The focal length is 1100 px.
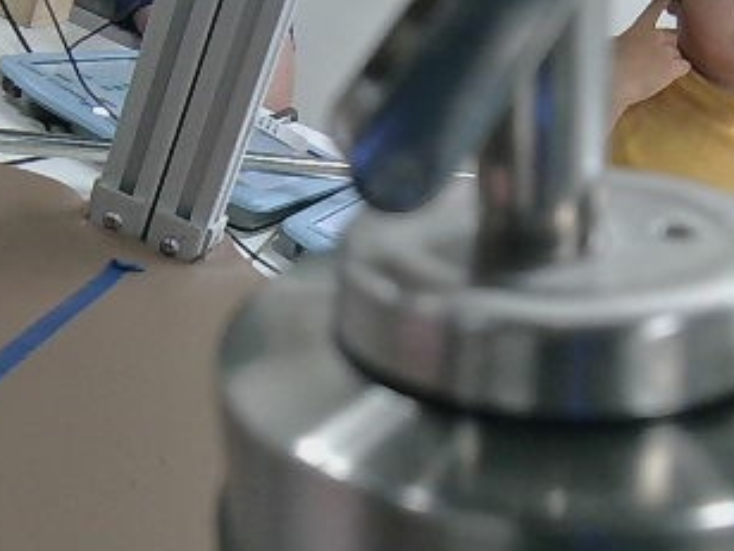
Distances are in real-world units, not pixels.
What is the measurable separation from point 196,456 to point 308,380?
0.819 feet

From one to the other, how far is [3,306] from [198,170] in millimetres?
126

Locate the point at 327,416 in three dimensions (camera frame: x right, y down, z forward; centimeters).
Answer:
(-0.7, 2.6, 20.1)

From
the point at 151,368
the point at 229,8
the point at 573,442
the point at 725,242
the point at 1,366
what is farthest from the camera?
the point at 229,8

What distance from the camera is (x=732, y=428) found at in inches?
8.06

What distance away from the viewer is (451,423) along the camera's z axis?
195 millimetres

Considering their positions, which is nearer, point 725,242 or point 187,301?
point 725,242

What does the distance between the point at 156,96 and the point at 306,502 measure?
398mm

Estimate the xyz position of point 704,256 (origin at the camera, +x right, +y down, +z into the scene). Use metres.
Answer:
(0.067, -0.004, 0.215)

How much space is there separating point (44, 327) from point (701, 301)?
0.356 m

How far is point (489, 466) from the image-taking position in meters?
0.188

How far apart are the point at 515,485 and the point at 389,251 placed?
51 mm

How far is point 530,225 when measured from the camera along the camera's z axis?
201 mm

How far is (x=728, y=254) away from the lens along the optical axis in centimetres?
21.8

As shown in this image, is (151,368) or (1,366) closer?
(1,366)

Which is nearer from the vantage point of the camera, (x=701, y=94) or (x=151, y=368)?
(x=151, y=368)

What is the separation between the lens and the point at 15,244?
54.6 centimetres

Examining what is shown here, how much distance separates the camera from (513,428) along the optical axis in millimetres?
194

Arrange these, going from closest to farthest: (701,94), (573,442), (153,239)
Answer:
(573,442) → (153,239) → (701,94)

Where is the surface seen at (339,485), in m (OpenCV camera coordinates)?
(-0.005, 0.037, 0.191)

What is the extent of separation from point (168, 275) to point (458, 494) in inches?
16.09

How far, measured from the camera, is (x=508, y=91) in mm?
176

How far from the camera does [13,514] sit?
37.8cm
